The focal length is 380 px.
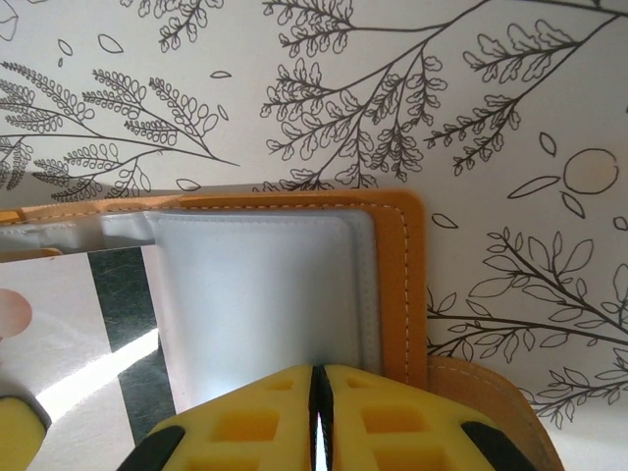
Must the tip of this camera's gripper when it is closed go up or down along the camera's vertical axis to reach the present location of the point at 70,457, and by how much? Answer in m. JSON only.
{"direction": "down", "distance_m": 0.027}

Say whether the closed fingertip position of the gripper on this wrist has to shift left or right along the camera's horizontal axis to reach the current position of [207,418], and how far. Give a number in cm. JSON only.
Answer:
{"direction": "left", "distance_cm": 2.0}

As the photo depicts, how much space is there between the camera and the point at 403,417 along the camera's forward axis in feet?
0.234

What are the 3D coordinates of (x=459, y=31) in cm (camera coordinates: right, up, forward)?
(2.6, 3.8, 7.0)

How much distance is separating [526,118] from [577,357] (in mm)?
52

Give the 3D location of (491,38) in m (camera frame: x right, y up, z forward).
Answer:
(0.032, 0.036, 0.069)

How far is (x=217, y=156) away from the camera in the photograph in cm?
9.0

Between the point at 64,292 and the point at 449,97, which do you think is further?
the point at 64,292

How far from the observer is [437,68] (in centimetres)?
7.3

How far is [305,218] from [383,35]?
39 millimetres

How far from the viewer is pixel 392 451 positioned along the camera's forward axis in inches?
2.28

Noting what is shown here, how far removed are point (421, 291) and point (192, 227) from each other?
2.15 inches

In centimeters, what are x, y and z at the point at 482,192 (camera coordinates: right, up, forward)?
(3.4, 0.9, 7.7)

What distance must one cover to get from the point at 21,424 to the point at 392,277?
0.100m

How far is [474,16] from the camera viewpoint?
6.9cm

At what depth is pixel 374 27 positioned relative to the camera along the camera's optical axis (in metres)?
0.074

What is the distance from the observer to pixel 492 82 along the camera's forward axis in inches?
2.81

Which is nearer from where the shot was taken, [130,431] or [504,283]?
[504,283]

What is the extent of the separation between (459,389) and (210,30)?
3.87 inches

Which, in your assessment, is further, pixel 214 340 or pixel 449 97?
pixel 214 340

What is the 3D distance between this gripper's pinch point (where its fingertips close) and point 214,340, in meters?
0.029

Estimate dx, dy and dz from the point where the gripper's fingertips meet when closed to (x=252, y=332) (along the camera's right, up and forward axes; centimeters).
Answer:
(-1.7, 1.2, 0.0)

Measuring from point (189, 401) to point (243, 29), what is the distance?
97 mm

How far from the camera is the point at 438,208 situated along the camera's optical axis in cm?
8.1

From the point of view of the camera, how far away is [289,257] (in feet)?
0.278
